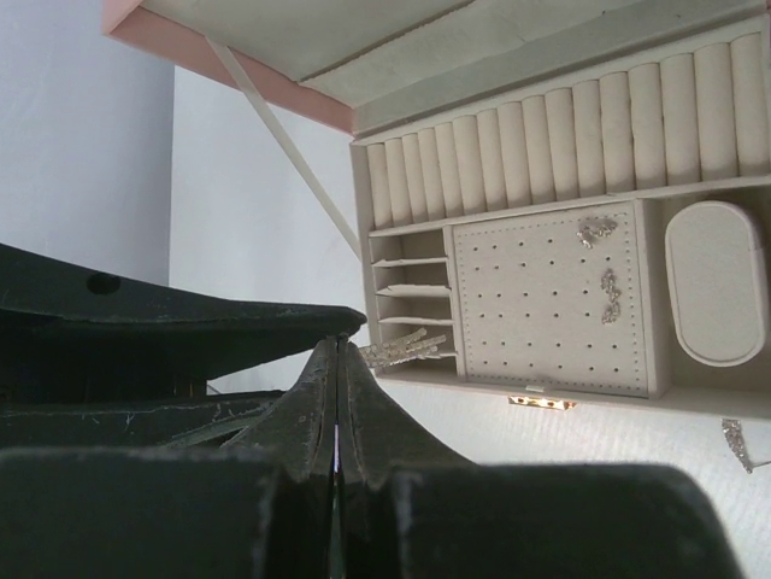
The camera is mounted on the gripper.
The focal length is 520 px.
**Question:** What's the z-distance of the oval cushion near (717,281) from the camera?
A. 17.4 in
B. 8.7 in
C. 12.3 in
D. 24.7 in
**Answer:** B

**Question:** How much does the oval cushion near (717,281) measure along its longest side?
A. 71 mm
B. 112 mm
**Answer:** A

